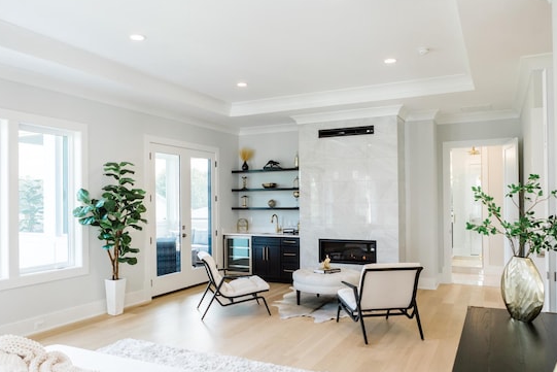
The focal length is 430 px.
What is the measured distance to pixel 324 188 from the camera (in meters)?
6.77

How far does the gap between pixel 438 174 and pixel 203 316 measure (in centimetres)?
448

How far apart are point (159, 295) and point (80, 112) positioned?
275cm

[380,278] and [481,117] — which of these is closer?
[380,278]

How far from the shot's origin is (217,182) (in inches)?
294

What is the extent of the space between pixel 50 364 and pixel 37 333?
2.80 m

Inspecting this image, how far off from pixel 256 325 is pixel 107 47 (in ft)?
10.6

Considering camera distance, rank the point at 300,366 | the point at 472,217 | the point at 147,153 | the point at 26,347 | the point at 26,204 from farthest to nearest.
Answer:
the point at 472,217 > the point at 147,153 > the point at 26,204 > the point at 300,366 > the point at 26,347

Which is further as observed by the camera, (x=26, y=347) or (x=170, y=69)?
(x=170, y=69)

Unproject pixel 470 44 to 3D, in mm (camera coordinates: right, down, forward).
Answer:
(1624, -1196, 3737)

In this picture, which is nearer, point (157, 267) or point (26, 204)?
point (26, 204)

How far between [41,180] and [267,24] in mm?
2997

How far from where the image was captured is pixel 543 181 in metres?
3.76

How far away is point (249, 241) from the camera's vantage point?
24.5 ft

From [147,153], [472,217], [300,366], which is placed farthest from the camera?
[472,217]

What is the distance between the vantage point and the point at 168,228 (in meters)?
6.42

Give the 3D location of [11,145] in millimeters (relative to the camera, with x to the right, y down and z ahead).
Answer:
(-2669, -402, 4231)

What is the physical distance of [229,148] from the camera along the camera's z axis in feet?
25.7

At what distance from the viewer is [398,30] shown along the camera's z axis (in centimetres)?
389

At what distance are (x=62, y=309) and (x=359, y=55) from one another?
423 centimetres

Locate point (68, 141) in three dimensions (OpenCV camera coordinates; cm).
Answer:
(-245, -52, 495)

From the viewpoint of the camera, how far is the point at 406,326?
4.62 m

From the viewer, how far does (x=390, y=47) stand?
4.32 metres
